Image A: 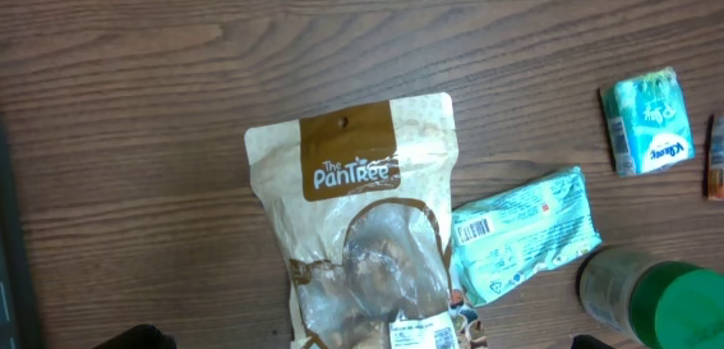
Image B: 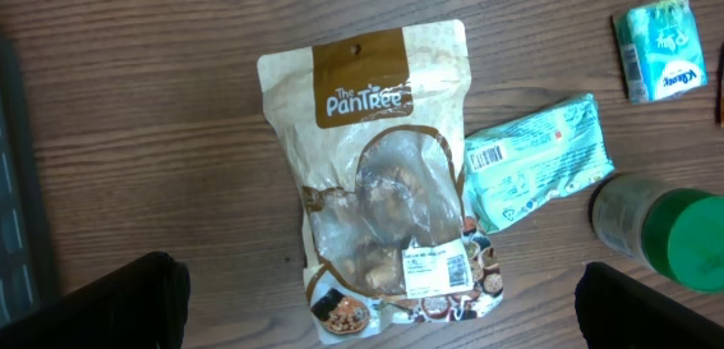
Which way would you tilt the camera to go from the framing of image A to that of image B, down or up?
Down
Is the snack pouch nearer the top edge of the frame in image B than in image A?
Yes
